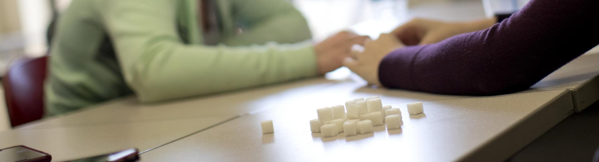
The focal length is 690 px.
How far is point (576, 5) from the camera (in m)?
0.827
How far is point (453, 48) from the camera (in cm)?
91.9
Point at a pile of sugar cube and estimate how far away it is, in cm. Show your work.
Position in the image: (360, 117)
Edges: (309, 123), (422, 108)
Apparent span = √((422 - 309)² + (123 - 108)²) = 114 px
Physical span ≈ 13.3 cm
Distance = focal length · physical span / apparent span = 690 · 13.3 / 114 = 80.5 cm
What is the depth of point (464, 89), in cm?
88.9
